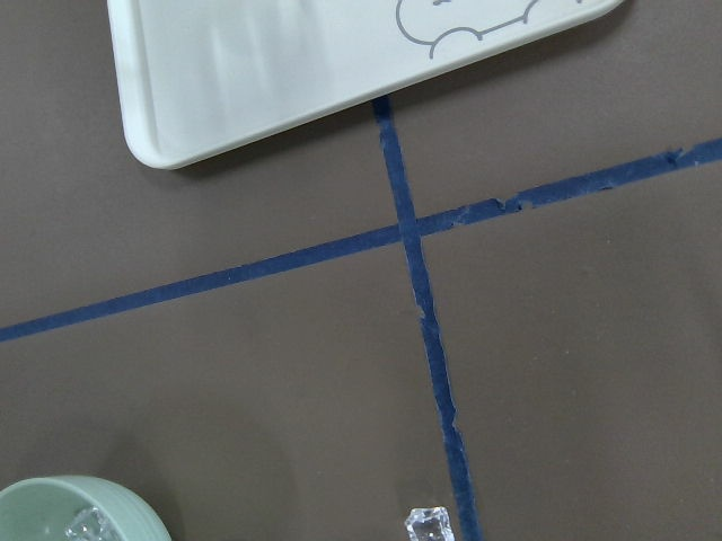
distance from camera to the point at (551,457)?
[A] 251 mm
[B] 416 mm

A

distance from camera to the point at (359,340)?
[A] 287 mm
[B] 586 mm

A

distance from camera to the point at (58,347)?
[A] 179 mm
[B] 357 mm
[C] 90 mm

B

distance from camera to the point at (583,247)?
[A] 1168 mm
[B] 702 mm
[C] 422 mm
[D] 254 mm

D

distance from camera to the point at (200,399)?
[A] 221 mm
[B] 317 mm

B

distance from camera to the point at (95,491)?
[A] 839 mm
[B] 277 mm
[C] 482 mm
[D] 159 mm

B

